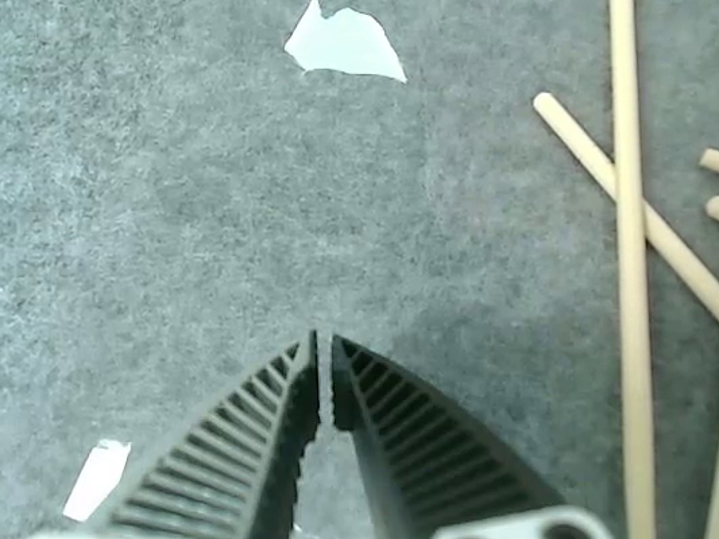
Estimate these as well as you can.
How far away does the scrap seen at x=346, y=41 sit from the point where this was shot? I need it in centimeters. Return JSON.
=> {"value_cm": 18.2}
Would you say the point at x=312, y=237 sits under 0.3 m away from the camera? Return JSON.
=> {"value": true}
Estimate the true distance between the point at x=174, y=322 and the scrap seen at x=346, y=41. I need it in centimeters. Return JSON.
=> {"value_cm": 9.7}
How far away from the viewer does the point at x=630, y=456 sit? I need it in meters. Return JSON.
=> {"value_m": 0.139}
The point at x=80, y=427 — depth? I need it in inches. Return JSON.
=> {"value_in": 6.9}
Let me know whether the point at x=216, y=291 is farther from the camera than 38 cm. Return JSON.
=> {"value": false}
